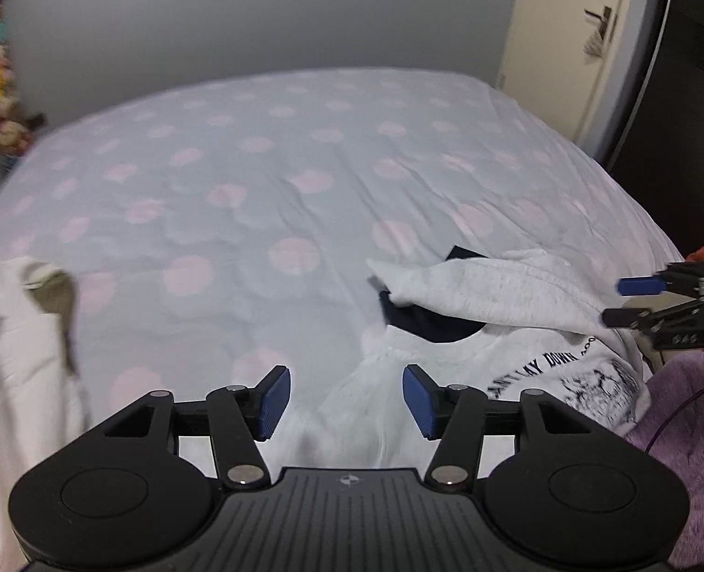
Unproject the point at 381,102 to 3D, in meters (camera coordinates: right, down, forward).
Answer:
(0.089, -0.542, 0.908)

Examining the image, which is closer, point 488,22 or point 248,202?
point 248,202

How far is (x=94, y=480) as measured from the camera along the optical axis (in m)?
0.046

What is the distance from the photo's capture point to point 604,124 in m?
1.357

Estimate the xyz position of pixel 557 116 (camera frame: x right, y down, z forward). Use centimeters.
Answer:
(132.0, -108.7, 171.1)

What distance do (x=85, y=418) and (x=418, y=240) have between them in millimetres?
524

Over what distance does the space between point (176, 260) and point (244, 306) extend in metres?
0.153

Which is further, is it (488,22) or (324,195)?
(488,22)

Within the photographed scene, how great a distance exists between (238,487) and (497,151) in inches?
35.48

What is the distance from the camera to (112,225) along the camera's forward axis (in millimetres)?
527

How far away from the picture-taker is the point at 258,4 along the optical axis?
1.137 m

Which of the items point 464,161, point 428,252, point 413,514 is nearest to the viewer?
point 413,514

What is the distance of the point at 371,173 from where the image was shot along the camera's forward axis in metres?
0.644

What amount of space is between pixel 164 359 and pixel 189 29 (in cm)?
158.1

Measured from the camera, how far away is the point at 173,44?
1162 millimetres

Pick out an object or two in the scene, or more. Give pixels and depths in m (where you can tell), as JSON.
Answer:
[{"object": "bed sheet", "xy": [253, 189], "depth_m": 0.589}, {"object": "door", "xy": [555, 49], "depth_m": 1.379}, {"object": "white garment", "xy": [21, 352]}, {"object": "light grey sweatshirt", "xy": [509, 296]}, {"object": "purple fleece blanket", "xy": [673, 436]}]

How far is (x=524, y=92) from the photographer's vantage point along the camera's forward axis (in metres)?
1.678

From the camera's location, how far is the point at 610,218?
652 mm
